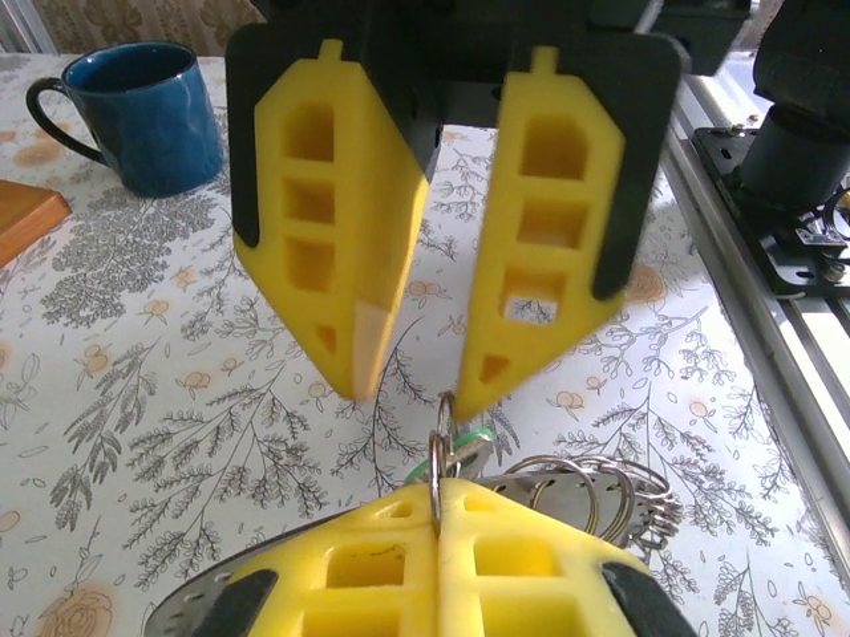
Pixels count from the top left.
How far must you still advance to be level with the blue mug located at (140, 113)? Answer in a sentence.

Moving straight along its axis, the tool tip reaches the level of the blue mug located at (140, 113) after 30.0 cm.

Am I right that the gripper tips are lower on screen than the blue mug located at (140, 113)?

Yes.

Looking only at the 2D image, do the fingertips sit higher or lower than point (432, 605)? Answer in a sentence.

The fingertips are higher in the 2D image.

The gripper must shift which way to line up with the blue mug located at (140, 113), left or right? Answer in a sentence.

To bring the tool in line with the blue mug located at (140, 113), nudge it left.

